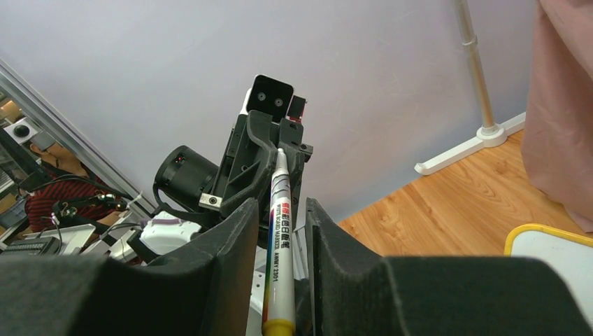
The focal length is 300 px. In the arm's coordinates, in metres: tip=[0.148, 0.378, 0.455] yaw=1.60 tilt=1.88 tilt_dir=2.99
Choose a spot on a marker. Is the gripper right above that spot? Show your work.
Marker: at (277, 271)
Spot straight below the gripper: (281, 205)
Error right in the image ≈ 0.003 m
Error up in the image ≈ -0.045 m
Image right, in the arm's axes = (cos(yaw), sin(yaw)) = (cos(1.60), sin(1.60)) = (-0.029, 1.000)
Image up, in the arm's axes = (-sin(yaw), cos(yaw)) = (-1.000, -0.029)
Move = error right * image right + error up * image up = 0.003 * (-0.029, 1.000) + (-0.045) * (-1.000, -0.029) = (0.045, 0.004) m
New position = tip + move = (0.148, 0.378) + (0.045, 0.004) = (0.193, 0.382) m
Distance to move = sqrt(0.045^2 + 0.004^2) = 0.045 m
Lined up (within 0.02 m)? 0.045 >= 0.02, so no
